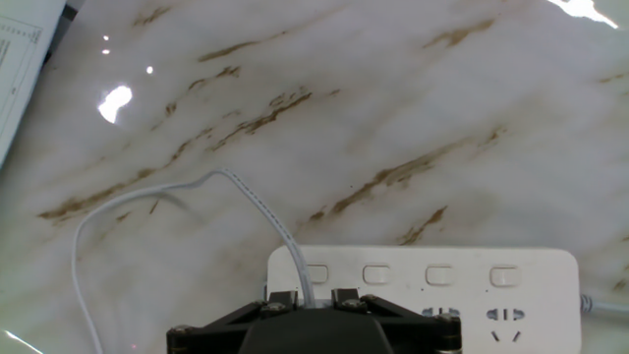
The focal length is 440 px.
Seen from the camera, point (x=478, y=83) lies at a depth of 0.338 metres.
Point (x=447, y=144) and point (x=577, y=88) sit about 0.105 metres from each other.
Point (x=380, y=121) has a depth from the camera of 0.340 metres.
